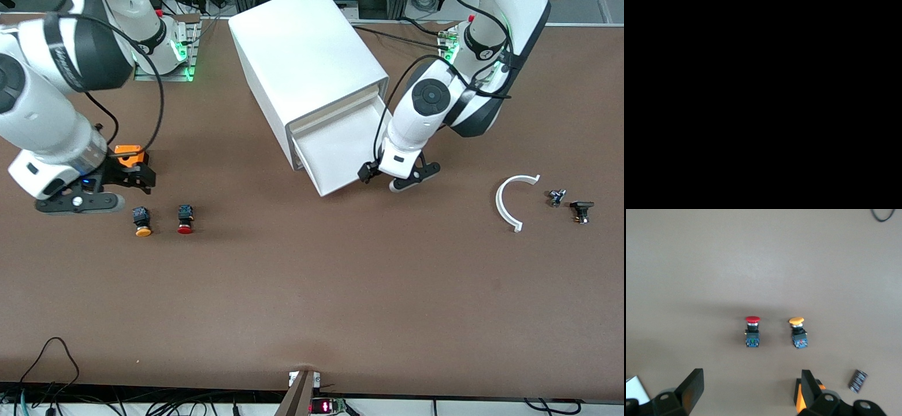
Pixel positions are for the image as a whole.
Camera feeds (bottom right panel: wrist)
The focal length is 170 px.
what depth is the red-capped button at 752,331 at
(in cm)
I'd say 44.0 centimeters.
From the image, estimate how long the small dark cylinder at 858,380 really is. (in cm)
6.4 centimeters or so.
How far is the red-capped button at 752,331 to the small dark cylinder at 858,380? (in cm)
Close to 34.3 centimeters.
